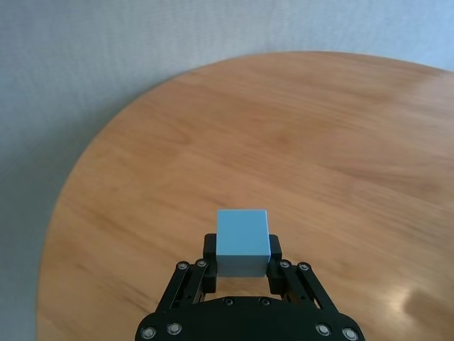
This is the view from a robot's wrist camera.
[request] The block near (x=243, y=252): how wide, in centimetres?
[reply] 2.8
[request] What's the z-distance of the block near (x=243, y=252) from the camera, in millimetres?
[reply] 144
